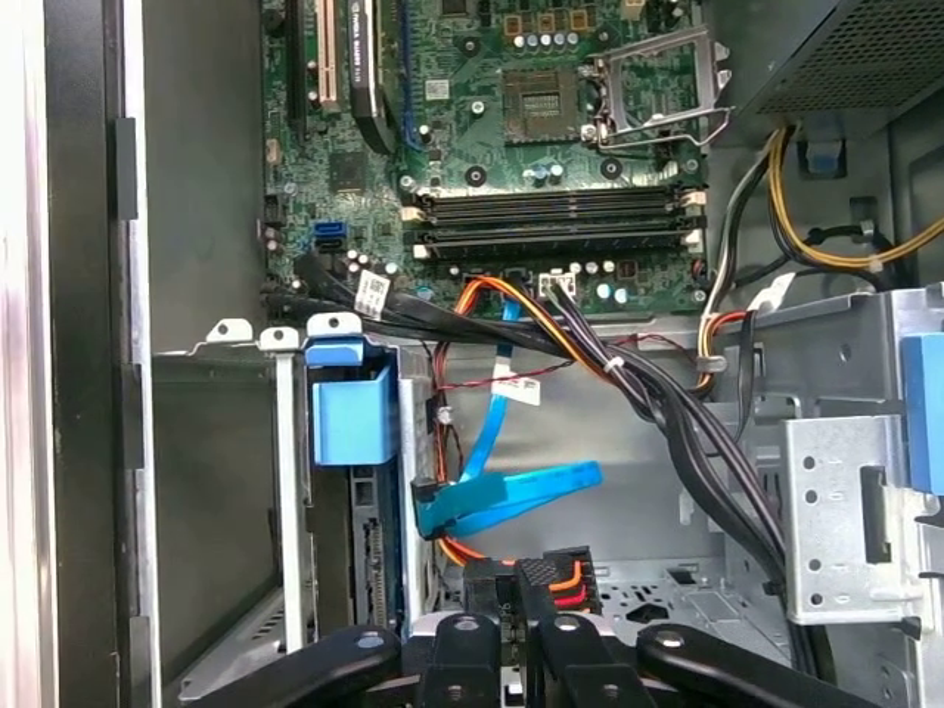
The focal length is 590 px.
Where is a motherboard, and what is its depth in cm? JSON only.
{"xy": [440, 155], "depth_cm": 32.5}
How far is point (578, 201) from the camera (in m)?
0.32
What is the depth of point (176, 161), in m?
0.23
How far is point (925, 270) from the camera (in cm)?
29.8
